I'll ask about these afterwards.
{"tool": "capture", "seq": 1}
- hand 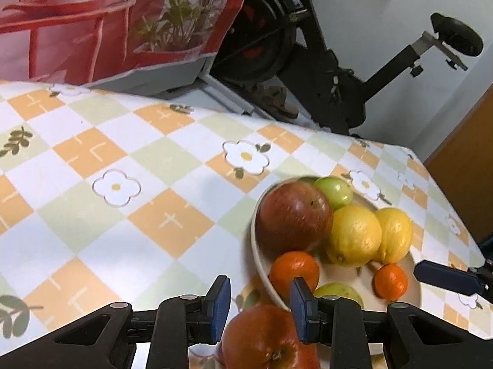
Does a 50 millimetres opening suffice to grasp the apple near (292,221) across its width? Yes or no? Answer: No.
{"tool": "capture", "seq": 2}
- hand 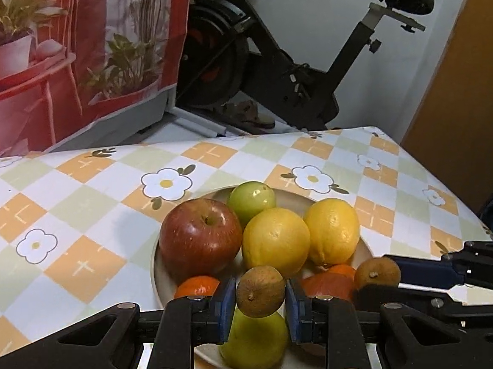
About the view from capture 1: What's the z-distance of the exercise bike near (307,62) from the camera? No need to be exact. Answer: Around 1144 millimetres.
